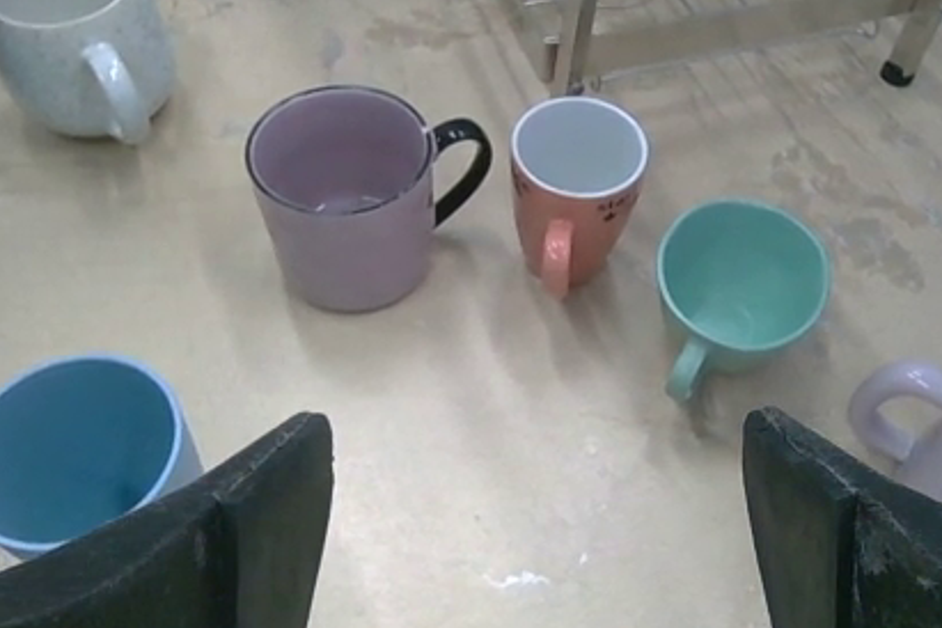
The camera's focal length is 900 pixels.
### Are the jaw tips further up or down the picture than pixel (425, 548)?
The jaw tips are further up in the picture.

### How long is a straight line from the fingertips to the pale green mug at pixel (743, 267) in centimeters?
From the fingertips, the distance to the pale green mug at pixel (743, 267) comes to 35.7cm.

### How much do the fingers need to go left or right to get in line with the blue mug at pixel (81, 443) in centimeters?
The side offset from the fingertips to the blue mug at pixel (81, 443) works out to 18.7cm left.

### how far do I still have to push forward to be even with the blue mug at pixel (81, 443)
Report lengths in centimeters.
Measured along the approach axis, the fingertips are short of the blue mug at pixel (81, 443) by 11.2cm.

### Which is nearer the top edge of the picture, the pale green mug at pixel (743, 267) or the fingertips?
The pale green mug at pixel (743, 267) is nearer the top of the picture than the fingertips.

